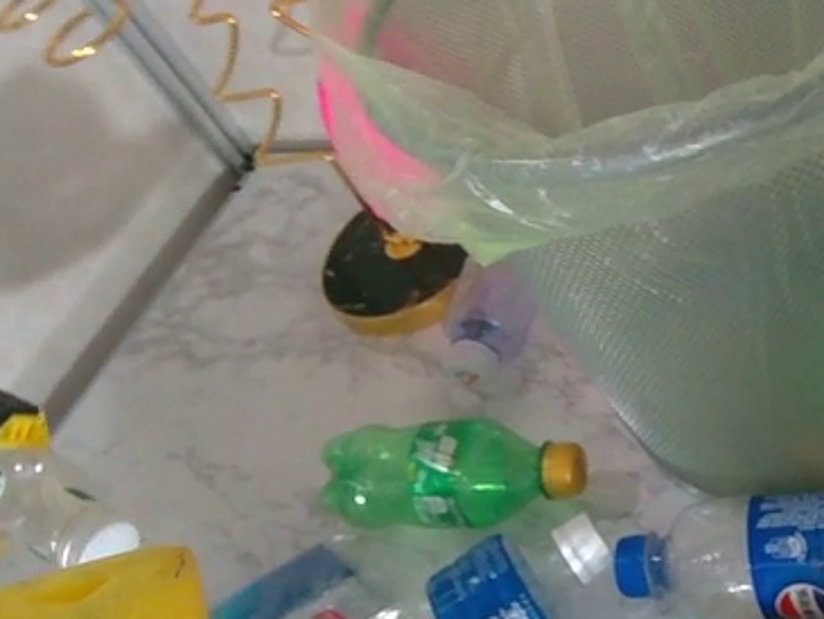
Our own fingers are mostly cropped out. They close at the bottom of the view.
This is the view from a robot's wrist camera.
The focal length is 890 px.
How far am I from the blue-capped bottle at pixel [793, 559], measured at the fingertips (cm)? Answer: 32.9
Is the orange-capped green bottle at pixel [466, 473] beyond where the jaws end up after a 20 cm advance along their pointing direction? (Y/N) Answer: Y
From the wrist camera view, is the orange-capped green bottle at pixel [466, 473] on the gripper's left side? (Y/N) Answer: Y
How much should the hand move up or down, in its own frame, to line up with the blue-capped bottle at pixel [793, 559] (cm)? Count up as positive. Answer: -21.0
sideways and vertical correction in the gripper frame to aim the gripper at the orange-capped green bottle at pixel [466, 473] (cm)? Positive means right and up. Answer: (-4.7, -24.0)
